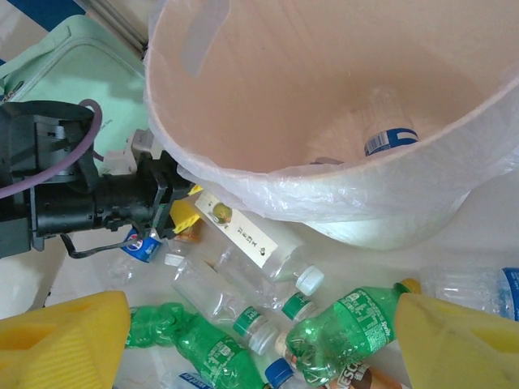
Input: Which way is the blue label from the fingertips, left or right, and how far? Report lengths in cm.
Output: 15.2 centimeters to the right
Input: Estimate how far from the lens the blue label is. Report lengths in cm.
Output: roughly 38.1 centimeters
